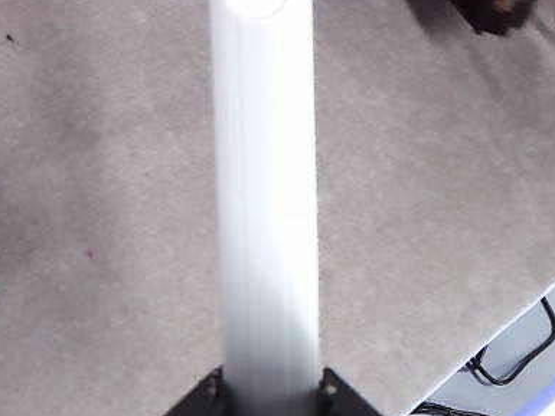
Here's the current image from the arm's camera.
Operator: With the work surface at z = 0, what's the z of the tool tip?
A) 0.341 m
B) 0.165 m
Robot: B) 0.165 m
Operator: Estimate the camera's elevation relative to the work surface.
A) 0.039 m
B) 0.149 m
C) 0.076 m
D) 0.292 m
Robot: D) 0.292 m
